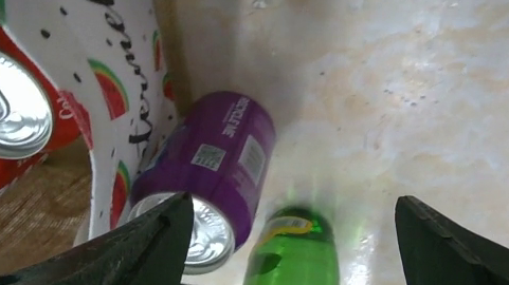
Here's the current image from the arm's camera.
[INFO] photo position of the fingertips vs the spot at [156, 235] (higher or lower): Higher.
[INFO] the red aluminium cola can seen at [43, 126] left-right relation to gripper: Left.
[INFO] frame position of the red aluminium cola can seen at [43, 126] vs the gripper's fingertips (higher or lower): Higher.
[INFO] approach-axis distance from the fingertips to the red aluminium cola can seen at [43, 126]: 4 cm.
